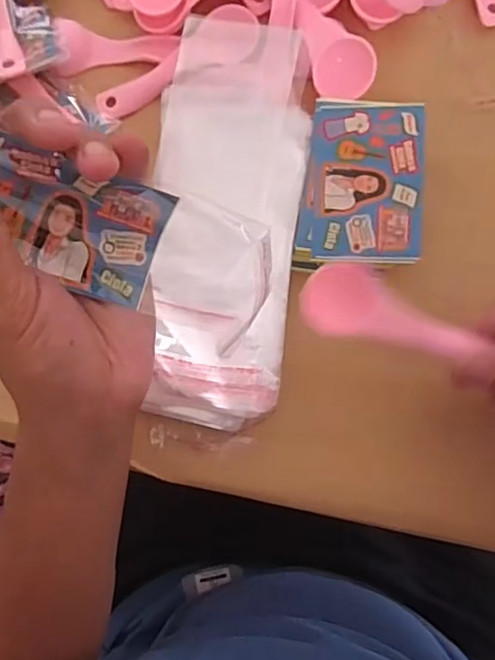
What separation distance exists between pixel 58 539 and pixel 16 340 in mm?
124

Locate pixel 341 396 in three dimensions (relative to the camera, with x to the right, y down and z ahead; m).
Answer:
(0.053, 0.039, 0.330)

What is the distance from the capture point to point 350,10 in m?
0.387

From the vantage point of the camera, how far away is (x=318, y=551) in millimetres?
558

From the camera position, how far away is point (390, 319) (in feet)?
0.973

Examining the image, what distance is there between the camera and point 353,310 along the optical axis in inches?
11.69

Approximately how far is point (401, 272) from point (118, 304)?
0.723 feet

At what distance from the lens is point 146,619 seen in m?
0.466

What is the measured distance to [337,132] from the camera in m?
0.357

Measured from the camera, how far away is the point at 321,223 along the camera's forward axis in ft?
1.141

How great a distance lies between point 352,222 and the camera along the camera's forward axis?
13.72 inches

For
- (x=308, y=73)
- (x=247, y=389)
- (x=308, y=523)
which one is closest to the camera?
(x=247, y=389)

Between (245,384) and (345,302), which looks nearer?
(345,302)

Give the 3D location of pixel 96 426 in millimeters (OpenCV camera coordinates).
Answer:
(-72, 46, 264)

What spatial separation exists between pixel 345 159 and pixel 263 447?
0.176m

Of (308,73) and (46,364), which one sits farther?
(308,73)

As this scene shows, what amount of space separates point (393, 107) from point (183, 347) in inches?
7.37

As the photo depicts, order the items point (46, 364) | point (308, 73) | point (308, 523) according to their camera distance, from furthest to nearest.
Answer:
point (308, 523), point (308, 73), point (46, 364)

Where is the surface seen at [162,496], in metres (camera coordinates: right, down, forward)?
(-0.089, 0.176, 0.584)

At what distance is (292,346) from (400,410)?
0.233 ft

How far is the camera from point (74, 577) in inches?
12.05

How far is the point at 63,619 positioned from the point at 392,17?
15.94 inches

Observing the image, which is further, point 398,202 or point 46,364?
point 398,202
